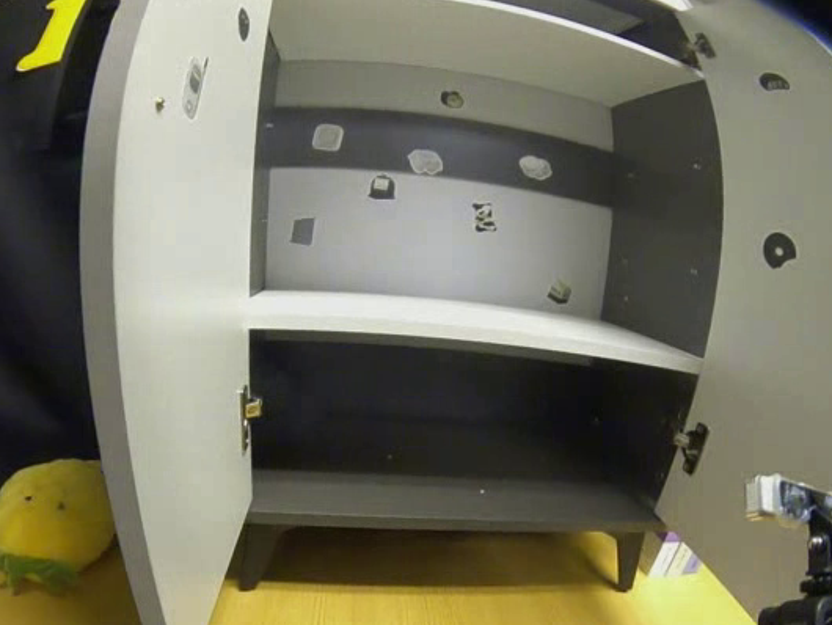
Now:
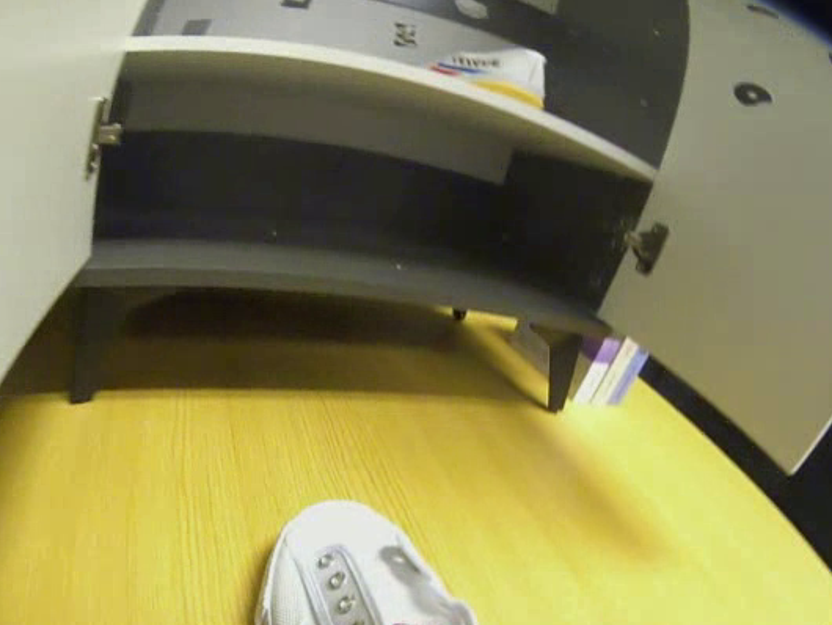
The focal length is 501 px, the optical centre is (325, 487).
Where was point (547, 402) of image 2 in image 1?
[617, 583]
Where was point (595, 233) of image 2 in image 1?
[656, 425]
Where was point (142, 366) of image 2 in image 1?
[293, 560]
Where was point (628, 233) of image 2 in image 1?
[678, 432]
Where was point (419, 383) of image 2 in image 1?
[508, 573]
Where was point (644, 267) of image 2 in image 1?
[689, 467]
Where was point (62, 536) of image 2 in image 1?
out of view
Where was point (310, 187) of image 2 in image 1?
[426, 395]
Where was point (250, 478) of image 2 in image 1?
out of view
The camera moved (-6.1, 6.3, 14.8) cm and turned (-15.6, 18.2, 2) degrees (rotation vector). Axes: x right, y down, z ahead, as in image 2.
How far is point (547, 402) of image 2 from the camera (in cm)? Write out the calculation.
Same point in image 1: (617, 583)
Lens distortion: too large to triangulate
Depth by eye ≈ 50.3 cm
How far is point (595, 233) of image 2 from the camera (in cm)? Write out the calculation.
Same point in image 1: (656, 425)
Lens distortion: too large to triangulate
Depth by eye ≈ 39.7 cm
